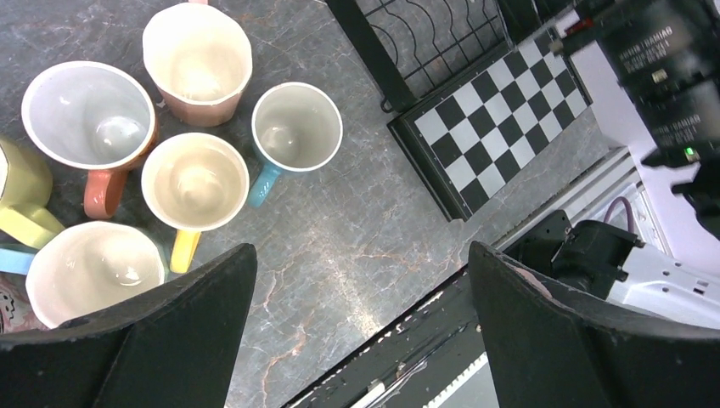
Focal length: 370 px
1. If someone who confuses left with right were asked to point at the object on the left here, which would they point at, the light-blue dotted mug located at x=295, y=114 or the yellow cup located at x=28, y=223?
the light-blue dotted mug
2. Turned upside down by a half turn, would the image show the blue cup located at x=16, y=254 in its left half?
no
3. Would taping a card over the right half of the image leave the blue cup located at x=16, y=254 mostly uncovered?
yes
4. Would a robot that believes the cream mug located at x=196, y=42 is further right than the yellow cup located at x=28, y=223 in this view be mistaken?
no
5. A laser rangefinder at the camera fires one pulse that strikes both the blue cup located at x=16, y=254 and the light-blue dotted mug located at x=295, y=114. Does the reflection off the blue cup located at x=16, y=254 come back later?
no
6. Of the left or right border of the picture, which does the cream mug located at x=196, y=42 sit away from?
right
